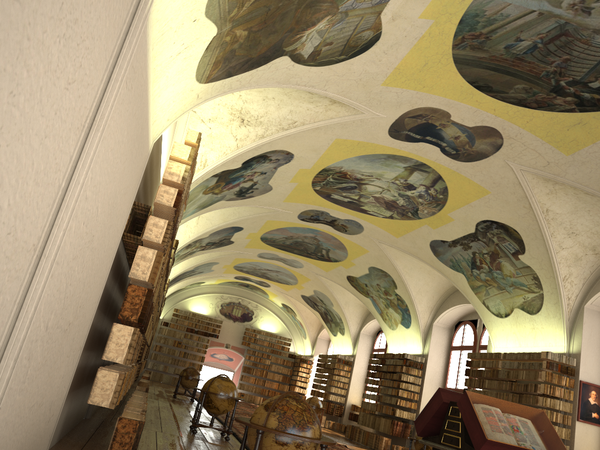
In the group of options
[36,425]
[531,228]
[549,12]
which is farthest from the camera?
[531,228]

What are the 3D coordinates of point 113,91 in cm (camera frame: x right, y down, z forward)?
(-141, -109, 393)

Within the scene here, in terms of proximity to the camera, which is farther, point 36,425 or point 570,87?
point 570,87

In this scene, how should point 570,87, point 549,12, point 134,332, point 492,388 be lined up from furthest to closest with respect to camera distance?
point 492,388
point 570,87
point 549,12
point 134,332

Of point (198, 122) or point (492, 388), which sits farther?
point (492, 388)

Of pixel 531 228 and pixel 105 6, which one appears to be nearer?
pixel 105 6

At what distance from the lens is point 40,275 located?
11.5ft

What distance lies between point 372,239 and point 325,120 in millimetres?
8709

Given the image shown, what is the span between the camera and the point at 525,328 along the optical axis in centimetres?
1524

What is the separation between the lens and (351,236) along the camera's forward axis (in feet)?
64.8

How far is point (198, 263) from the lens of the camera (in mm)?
26328

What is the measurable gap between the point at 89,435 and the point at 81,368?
1706 millimetres

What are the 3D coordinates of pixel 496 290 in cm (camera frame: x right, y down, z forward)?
(604, 171, 1595)

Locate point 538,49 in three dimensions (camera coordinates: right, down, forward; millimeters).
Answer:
(3863, -3007, 8405)

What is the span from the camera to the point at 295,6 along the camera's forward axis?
6692 millimetres

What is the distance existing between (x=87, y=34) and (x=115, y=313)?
788cm

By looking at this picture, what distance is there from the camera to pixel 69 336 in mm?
5199

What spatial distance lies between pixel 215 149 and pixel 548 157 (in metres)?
7.14

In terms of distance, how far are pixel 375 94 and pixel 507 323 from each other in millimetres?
9378

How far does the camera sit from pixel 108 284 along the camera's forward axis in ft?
25.6

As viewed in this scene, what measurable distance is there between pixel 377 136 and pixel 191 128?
4.22 meters

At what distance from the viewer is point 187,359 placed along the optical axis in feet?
116

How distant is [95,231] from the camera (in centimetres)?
486
